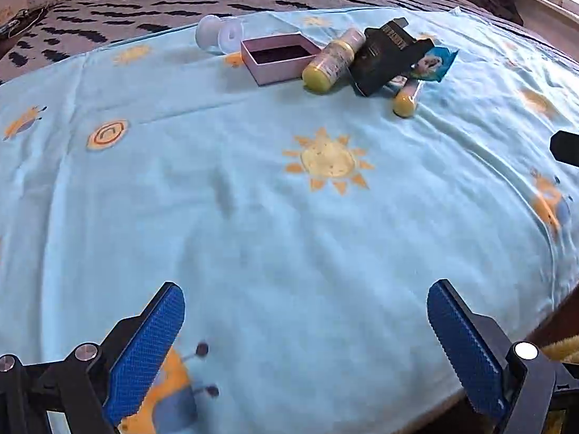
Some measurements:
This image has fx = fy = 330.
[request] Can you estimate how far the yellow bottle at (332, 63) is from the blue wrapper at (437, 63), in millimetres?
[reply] About 104 mm, straight-line.
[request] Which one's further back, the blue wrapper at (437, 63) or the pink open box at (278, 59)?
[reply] The pink open box is deeper.
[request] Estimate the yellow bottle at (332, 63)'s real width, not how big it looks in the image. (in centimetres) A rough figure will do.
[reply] Around 3 cm across.
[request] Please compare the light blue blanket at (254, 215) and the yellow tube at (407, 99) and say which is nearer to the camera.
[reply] The light blue blanket is nearer the lens.
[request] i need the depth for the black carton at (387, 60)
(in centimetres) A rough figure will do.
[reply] I'd estimate 28 cm.
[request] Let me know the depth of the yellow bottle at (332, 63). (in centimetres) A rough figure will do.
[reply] The depth is 29 cm.
